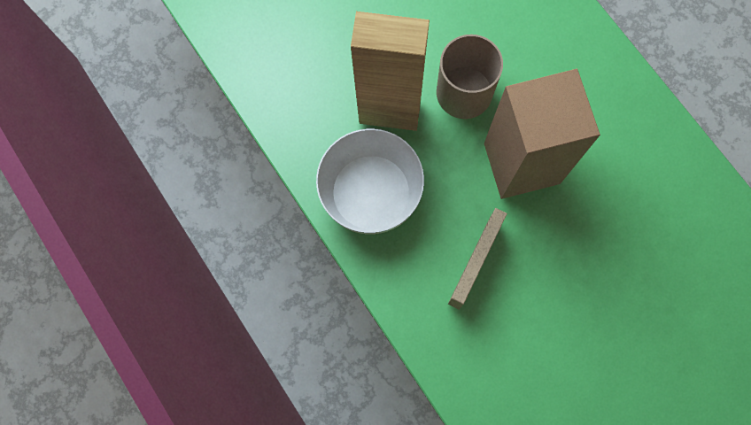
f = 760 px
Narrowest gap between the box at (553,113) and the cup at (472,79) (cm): 4.1 cm
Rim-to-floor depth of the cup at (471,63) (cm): 9.8 cm
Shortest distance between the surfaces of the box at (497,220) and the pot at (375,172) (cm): 9.2 cm
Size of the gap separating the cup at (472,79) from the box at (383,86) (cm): 2.4 cm
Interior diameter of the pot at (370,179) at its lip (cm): 13.8 cm
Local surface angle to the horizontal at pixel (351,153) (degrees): 69 deg
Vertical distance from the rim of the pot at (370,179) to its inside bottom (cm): 6.3 cm
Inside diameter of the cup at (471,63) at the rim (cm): 7.7 cm
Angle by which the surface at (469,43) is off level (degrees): 90 deg
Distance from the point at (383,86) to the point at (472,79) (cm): 20.7 cm
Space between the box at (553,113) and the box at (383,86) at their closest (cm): 9.7 cm
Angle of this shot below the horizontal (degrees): 77 deg
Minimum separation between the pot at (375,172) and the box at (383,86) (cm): 3.0 cm
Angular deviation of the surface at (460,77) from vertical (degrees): 90 deg
